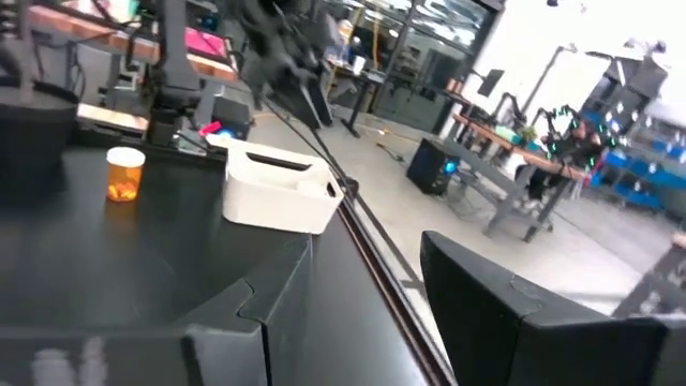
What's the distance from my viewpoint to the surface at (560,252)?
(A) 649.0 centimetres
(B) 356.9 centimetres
B
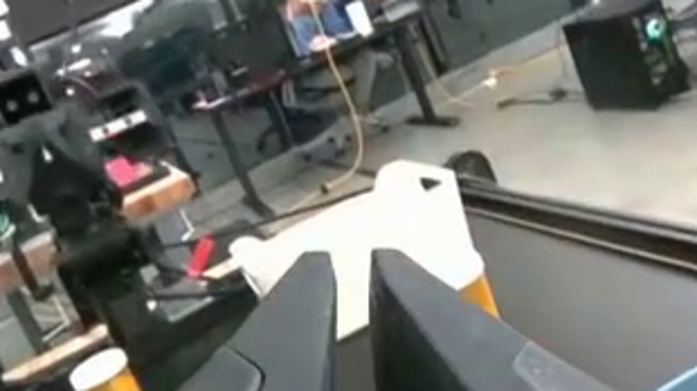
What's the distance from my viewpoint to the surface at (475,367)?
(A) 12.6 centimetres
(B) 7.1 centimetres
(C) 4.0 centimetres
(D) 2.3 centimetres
B
